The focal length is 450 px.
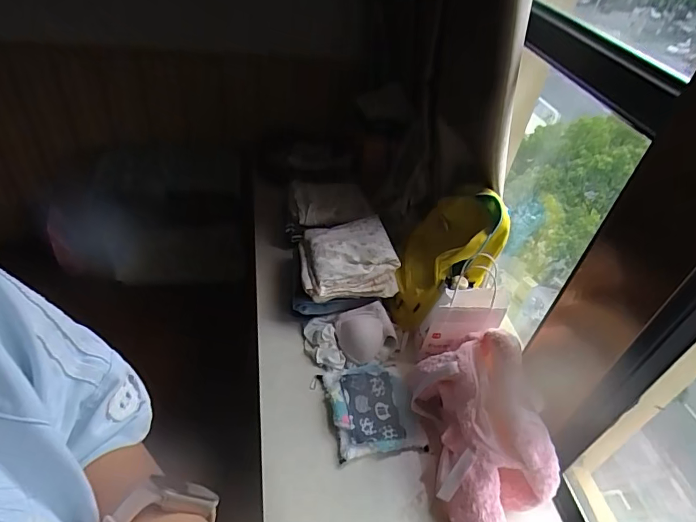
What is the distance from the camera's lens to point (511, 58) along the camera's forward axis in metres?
0.950

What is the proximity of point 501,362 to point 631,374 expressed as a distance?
0.825 feet

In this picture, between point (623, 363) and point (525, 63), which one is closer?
point (623, 363)

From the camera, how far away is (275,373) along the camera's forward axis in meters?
1.114

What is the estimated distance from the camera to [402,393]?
1070mm

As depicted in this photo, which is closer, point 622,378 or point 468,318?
point 622,378

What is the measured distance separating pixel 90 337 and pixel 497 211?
944 millimetres

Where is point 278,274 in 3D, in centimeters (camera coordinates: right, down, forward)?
(-22.6, 4.3, 146.5)

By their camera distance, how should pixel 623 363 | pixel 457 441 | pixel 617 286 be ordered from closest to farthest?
1. pixel 623 363
2. pixel 457 441
3. pixel 617 286

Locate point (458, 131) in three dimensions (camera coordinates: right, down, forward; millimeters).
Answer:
(299, -350, 1220)

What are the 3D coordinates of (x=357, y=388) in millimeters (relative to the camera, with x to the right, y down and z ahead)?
(24, 304, 1070)

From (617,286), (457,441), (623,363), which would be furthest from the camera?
(617,286)

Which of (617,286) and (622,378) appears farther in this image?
(617,286)

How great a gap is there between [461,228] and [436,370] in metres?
0.413

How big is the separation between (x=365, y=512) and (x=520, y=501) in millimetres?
297

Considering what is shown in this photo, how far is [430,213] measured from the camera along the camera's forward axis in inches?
52.33

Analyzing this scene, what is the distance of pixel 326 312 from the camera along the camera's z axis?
1.222 m

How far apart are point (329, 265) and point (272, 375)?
307mm

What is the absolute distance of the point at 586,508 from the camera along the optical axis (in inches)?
37.60

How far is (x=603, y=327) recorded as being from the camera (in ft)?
3.365

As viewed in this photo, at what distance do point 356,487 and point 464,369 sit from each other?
12.85 inches

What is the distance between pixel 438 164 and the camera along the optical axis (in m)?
1.313

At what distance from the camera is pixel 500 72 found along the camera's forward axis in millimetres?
1000
